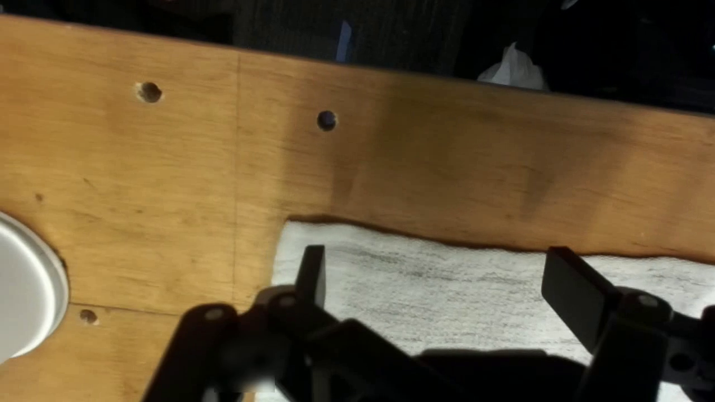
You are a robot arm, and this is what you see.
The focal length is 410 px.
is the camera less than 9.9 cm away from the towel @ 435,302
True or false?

False

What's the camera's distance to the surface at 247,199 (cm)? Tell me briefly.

From the viewpoint of this photo, the surface at 247,199 is 20.1 cm away.

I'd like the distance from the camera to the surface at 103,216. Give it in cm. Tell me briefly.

In camera coordinates, the surface at 103,216 has a depth of 20.7 cm.

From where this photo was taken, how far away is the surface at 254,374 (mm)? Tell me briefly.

Along the camera's viewing axis, the surface at 254,374 is 113 mm out.

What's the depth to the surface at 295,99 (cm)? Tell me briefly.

From the lens, the surface at 295,99 is about 18.4 cm away.

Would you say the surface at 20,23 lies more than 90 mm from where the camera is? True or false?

True

